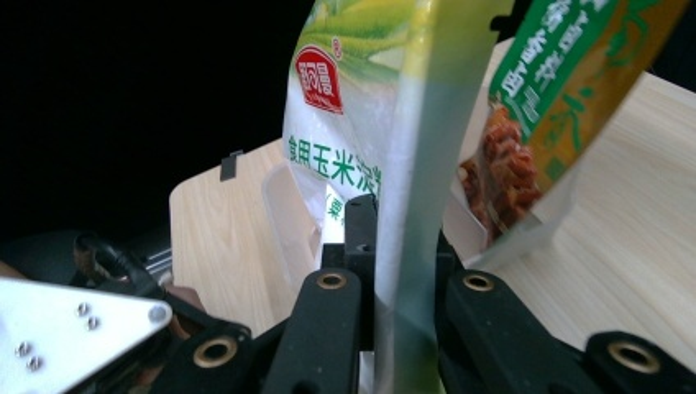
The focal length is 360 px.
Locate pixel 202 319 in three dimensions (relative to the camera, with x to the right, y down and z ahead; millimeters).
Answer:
(-84, 71, 208)

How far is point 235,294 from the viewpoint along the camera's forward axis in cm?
35.6

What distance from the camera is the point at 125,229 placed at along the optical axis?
107.8 centimetres

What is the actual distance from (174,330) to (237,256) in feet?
0.61

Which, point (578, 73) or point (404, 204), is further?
point (578, 73)

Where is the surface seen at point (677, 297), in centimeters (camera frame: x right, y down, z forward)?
(24.6, 7.4, 26.4)

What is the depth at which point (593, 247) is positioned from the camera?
0.30 m

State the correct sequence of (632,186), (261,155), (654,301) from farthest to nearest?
(261,155)
(632,186)
(654,301)

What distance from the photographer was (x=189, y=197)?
46.9 cm

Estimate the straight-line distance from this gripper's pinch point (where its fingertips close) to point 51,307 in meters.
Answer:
0.14

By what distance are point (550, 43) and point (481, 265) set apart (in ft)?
0.57

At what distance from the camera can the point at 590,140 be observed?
19.5 centimetres

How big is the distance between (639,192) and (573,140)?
180 millimetres

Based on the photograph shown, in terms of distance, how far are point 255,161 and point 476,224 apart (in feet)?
0.99

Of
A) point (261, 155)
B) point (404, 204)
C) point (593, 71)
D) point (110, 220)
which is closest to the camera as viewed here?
point (404, 204)

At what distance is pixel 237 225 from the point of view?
418mm

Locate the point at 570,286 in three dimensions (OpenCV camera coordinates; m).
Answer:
(0.182, 0.072, 0.287)

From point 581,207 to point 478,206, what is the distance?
9.6 cm

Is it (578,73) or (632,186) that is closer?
(578,73)

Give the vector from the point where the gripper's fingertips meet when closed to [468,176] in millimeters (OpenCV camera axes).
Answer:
(119, -31, 262)

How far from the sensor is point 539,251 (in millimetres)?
312

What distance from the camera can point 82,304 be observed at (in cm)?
14.8

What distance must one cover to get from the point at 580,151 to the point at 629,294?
149mm

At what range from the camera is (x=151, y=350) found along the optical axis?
192mm

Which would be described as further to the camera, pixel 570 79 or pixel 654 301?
pixel 654 301

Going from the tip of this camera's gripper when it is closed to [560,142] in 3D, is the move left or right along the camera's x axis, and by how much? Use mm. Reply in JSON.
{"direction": "right", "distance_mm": 126}

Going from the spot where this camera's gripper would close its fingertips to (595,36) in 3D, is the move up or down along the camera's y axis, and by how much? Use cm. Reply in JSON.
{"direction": "up", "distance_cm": 10.5}
